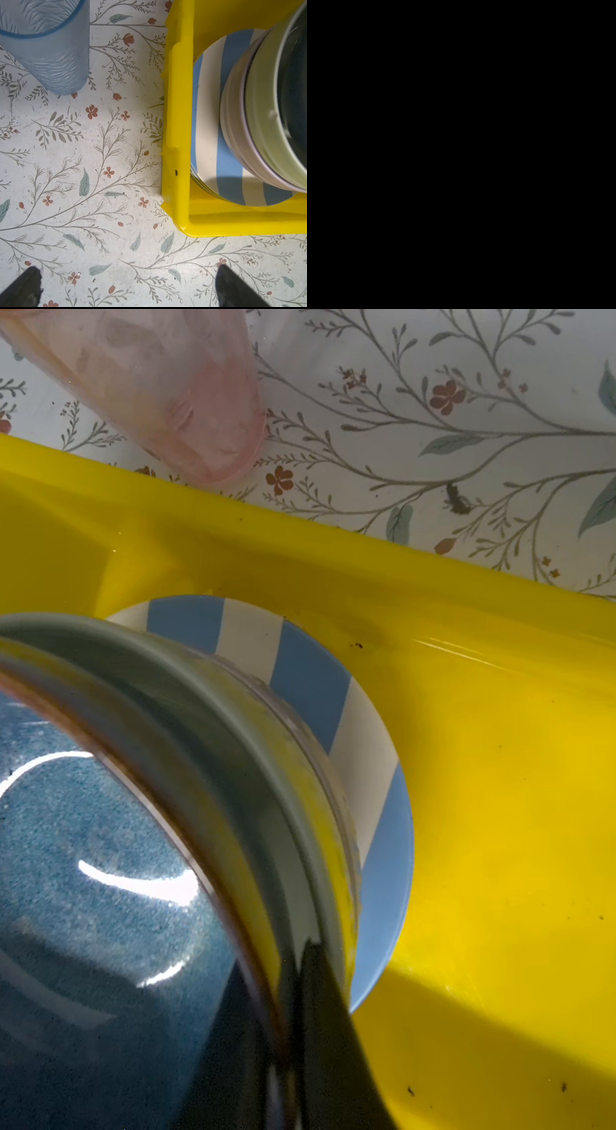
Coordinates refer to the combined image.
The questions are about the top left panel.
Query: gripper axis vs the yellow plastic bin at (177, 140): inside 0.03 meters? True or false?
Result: false
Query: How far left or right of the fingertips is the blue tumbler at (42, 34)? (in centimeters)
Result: 5.1 centimeters to the left
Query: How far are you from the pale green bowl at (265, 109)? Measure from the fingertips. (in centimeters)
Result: 14.5 centimeters
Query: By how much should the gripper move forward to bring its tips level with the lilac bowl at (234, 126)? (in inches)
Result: 4.5 inches
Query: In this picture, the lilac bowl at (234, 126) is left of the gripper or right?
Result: right
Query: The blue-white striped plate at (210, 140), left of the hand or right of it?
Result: right
